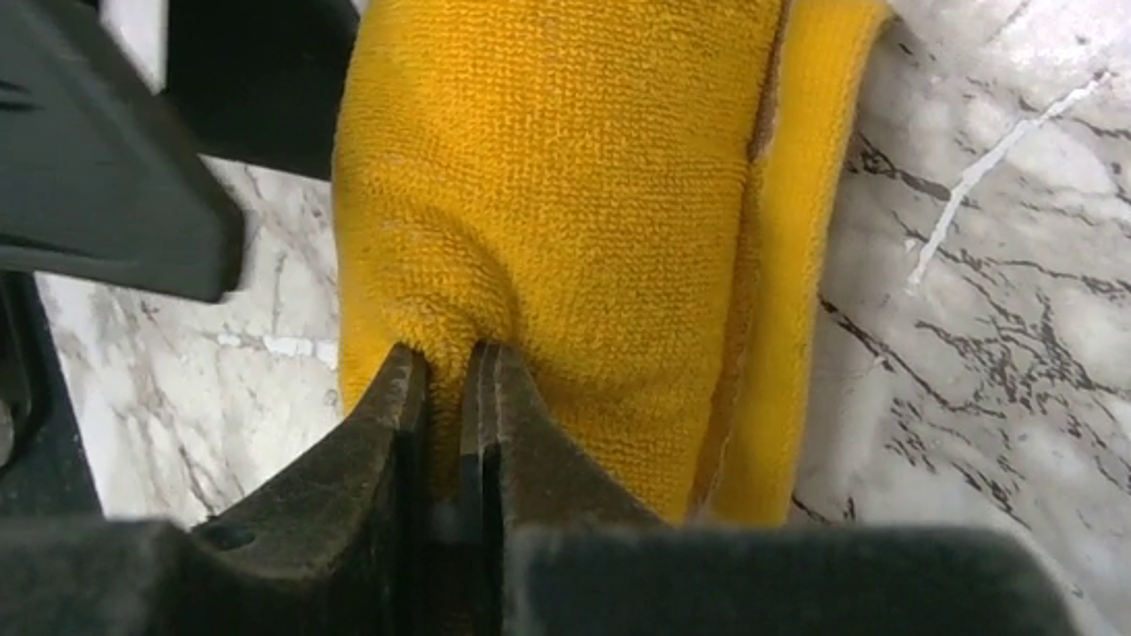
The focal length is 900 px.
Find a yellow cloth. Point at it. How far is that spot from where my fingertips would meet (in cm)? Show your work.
Where the fingertips would meet: at (458, 359), depth: about 14.9 cm
Yellow cloth: at (581, 220), depth: about 14.0 cm
Forward = object depth - fingertip depth = 14.0 - 14.9 = -0.9 cm
Right of the fingertips: about 1.9 cm
Down from the fingertips: about -2.3 cm
Distance = sqrt(forward^2 + right^2 + down^2) = sqrt((-0.9)^2 + 1.9^2 + (-2.3)^2) = 3.1 cm
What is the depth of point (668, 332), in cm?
14.6
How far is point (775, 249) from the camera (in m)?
0.154
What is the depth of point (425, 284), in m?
0.139
